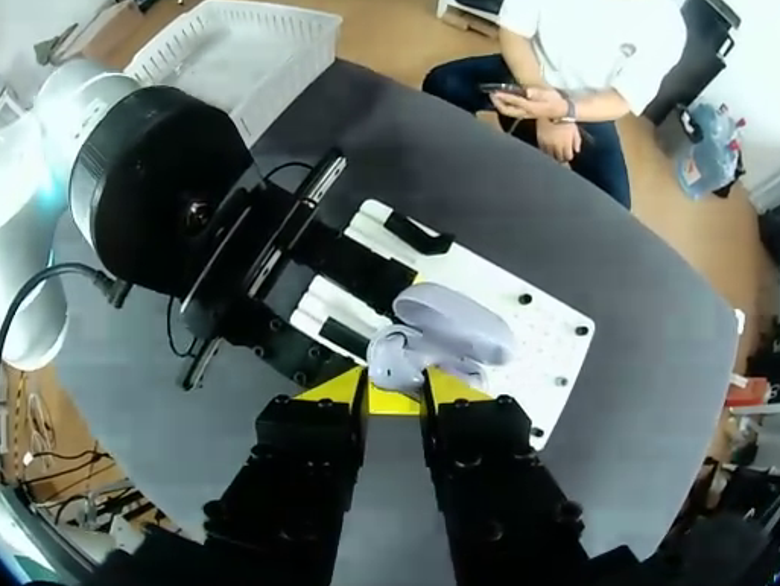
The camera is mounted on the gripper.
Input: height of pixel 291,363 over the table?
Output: 19.0 centimetres.
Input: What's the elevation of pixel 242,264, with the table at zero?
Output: 19.9 centimetres.
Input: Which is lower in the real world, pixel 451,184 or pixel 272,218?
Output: Pixel 451,184.
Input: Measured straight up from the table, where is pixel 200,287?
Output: 20.2 centimetres.
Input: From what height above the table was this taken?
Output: 32.1 centimetres.
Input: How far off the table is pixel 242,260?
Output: 19.9 centimetres.
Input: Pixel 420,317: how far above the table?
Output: 20.0 centimetres.
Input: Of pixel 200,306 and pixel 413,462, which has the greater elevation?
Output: Pixel 200,306.
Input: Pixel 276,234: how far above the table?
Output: 19.7 centimetres.
